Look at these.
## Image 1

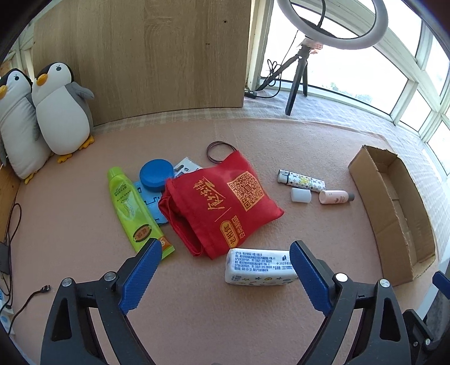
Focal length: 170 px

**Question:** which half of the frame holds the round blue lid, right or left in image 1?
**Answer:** left

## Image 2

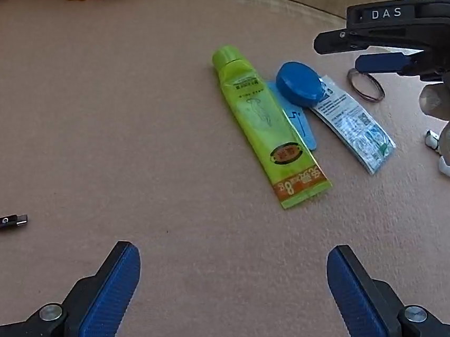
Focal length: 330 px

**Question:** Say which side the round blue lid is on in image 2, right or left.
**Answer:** right

